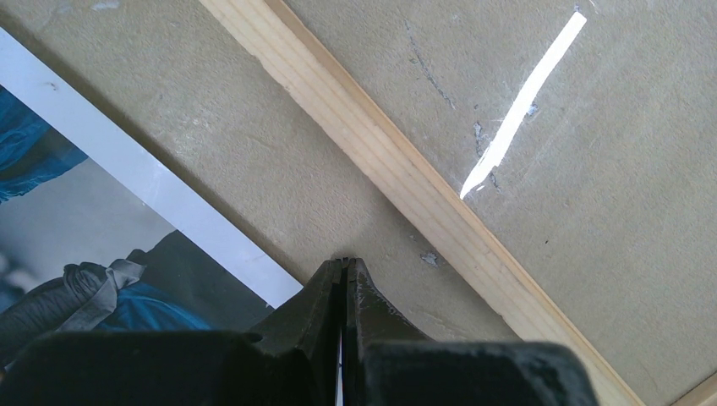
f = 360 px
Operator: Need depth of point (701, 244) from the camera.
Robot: about 0.16m
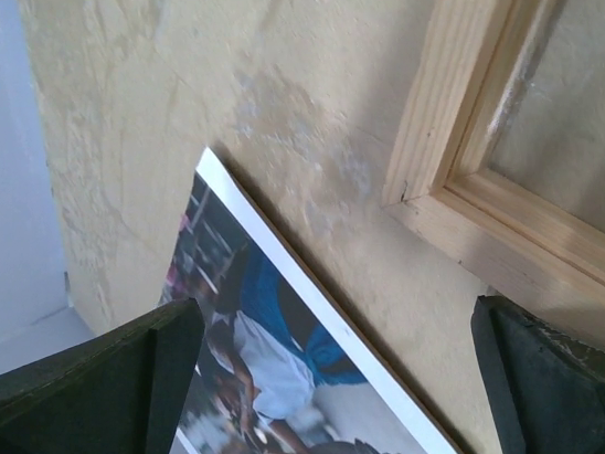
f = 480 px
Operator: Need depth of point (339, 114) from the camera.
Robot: about 0.16m
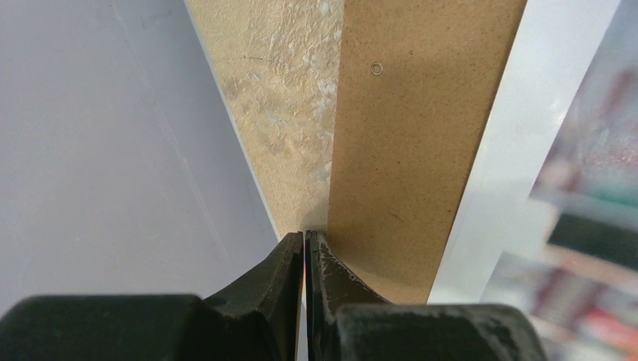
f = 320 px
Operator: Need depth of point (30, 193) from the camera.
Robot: about 0.12m
